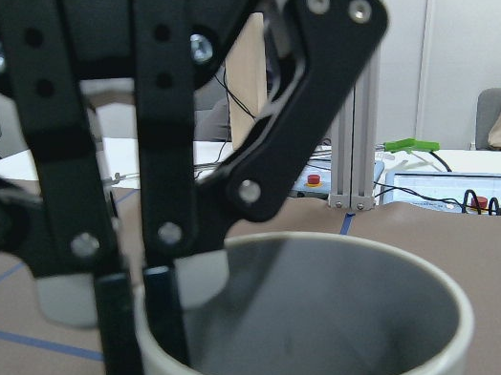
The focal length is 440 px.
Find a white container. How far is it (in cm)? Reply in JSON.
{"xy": [335, 337], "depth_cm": 15.2}
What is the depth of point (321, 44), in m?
0.105
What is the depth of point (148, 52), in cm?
9.2
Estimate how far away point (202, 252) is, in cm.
10.5
